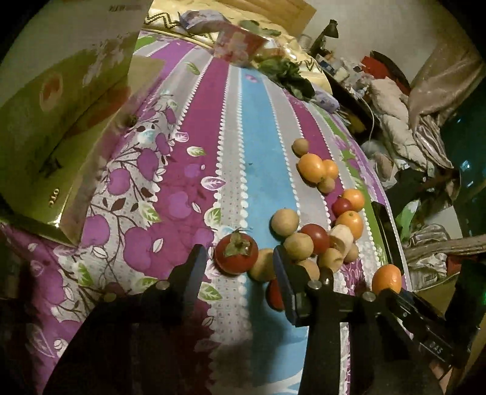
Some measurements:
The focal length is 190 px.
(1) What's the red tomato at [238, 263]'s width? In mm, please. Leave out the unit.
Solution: 29
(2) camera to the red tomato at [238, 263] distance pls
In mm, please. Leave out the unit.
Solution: 113
